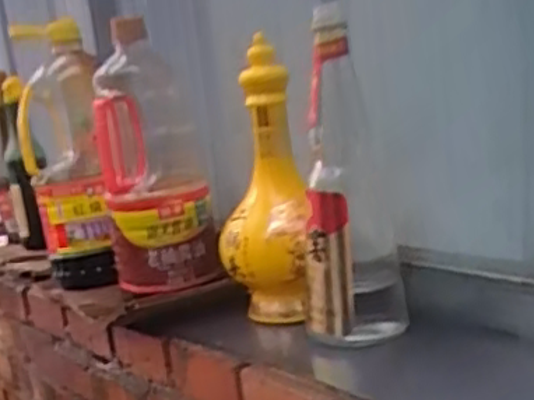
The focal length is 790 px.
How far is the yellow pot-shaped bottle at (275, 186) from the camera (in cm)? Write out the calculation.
Edge pixels: (262, 33), (259, 323)
True size ~ 26.1 cm
Apparent size = sqrt((262 - 259)**2 + (323 - 33)**2) = 290 px
Distance from the camera = focal length * true size / apparent size = 790 * 26.1 / 290 = 71.1 cm
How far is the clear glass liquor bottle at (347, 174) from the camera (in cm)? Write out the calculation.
Edge pixels: (341, 1), (341, 346)
True size ~ 28.5 cm
Apparent size = 346 - 1 = 345 px
Distance from the camera = focal length * true size / apparent size = 790 * 28.5 / 345 = 65.3 cm
